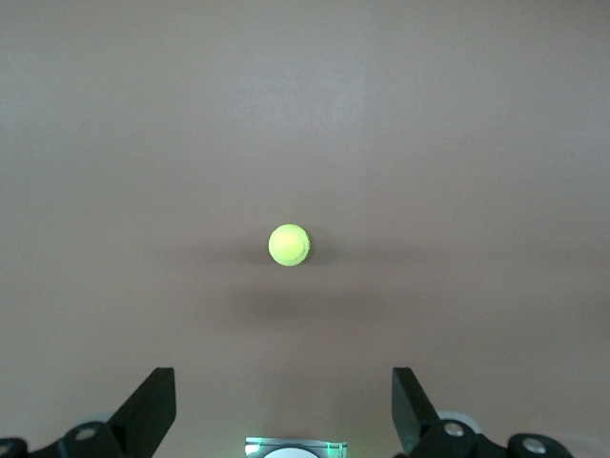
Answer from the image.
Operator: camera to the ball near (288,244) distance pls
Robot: 57.3 cm
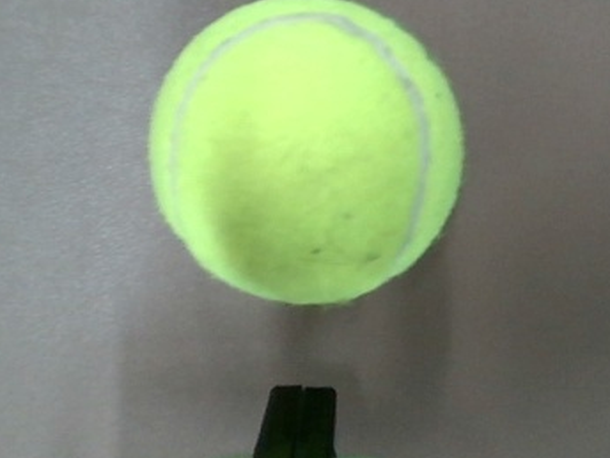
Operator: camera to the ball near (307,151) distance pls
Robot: 12.7 cm
